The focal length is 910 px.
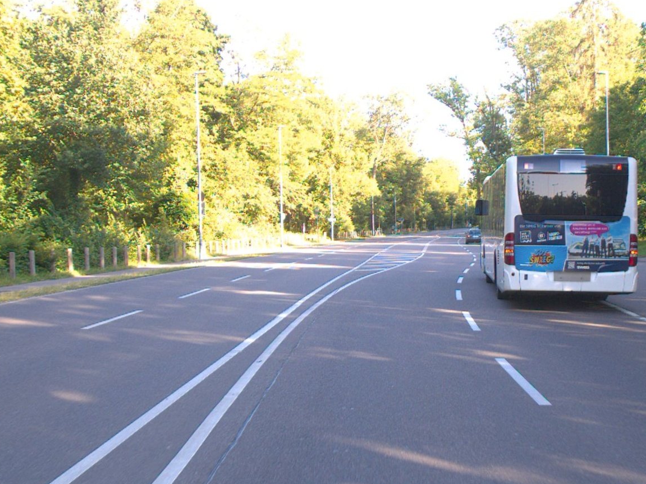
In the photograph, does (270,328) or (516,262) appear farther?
(516,262)

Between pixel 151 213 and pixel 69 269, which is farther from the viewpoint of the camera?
pixel 151 213

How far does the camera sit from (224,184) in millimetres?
60821

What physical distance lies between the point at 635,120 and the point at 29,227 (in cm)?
5089

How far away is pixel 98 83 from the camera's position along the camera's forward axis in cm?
3735

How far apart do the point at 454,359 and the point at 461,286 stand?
44.7 feet

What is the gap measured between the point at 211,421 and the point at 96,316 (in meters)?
9.49

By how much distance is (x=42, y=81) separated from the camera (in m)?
39.1

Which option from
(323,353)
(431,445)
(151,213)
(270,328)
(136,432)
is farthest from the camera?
(151,213)

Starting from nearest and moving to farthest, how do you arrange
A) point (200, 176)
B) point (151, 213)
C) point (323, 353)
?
point (323, 353)
point (200, 176)
point (151, 213)

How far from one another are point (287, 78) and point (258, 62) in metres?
2.81

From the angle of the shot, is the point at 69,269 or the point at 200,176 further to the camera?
the point at 200,176

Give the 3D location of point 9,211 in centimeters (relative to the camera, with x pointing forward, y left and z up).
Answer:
(3671, 1233, 116)

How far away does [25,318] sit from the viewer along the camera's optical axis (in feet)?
52.5

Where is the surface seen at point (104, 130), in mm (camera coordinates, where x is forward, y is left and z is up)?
(38196, 9034, 4392)

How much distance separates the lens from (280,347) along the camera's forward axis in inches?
475

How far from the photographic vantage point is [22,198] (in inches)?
1626

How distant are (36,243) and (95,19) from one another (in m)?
10.9

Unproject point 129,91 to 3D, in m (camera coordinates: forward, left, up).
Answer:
(38.47, 8.05, 6.01)

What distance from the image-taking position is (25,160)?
4059 centimetres

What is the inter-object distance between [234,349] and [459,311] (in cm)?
648

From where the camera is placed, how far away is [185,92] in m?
64.5

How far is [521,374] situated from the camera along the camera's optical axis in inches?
385
